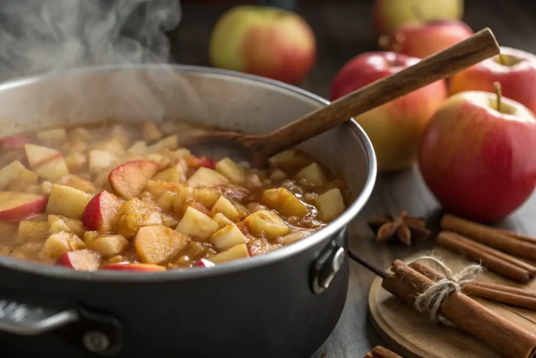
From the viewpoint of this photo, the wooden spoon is 53.3 cm away.
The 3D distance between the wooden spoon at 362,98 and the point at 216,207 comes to 10.6 cm.
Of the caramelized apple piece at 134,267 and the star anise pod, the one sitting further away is the star anise pod.
